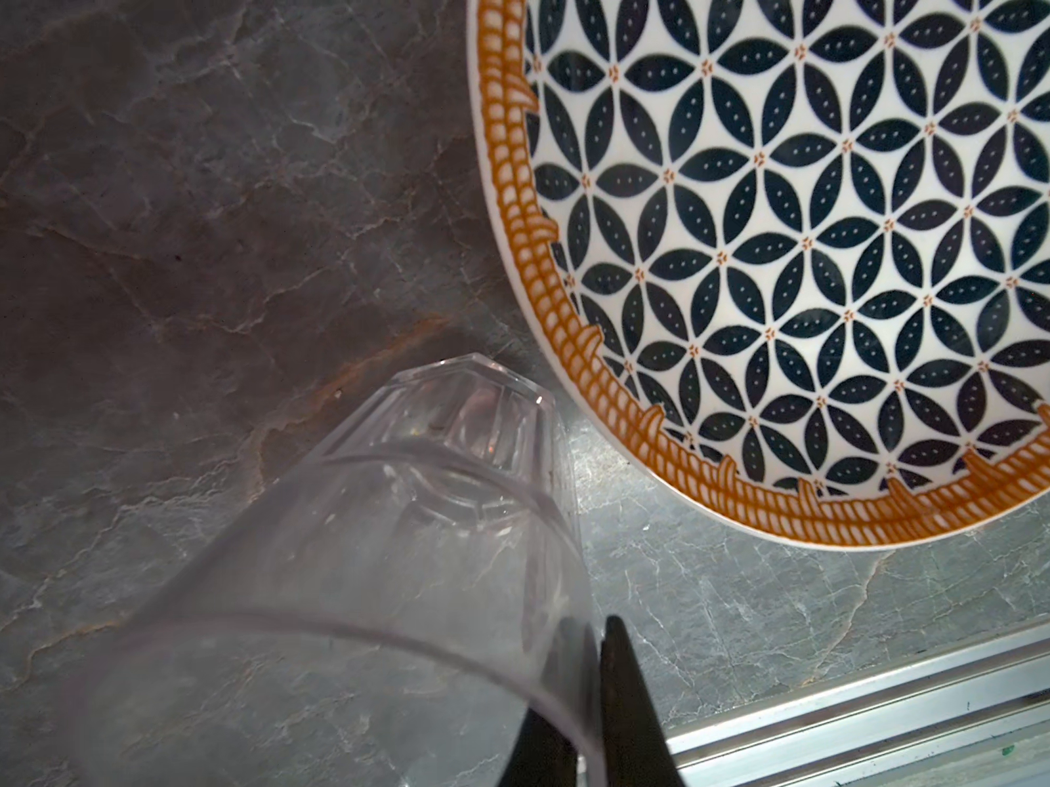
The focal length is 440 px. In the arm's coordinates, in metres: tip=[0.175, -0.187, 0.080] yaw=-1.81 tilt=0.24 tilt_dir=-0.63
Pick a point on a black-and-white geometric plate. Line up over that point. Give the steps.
Black-and-white geometric plate: at (850, 259)
Where the gripper would land: (567, 490)
Error right in the picture ≈ 0.086 m
Error up in the picture ≈ 0.074 m
Picture right, in the arm's axes = (cos(yaw), sin(yaw)) = (cos(-1.81), sin(-1.81)) = (-0.237, -0.972)
Picture up, in the arm's axes = (-sin(yaw), cos(yaw)) = (0.972, -0.237)
Move = error right × picture right + error up × picture up = 0.086 × (-0.237, -0.972) + 0.074 × (0.972, -0.237) = (0.052, -0.101) m
Goal = tip + move = (0.175, -0.187) + (0.052, -0.101) = (0.227, -0.288) m
Distance to move = √(0.052² + (-0.101)²) = 0.114 m
Lined up to begin with (within 0.02 m)? 0.114 ≥ 0.02, so no
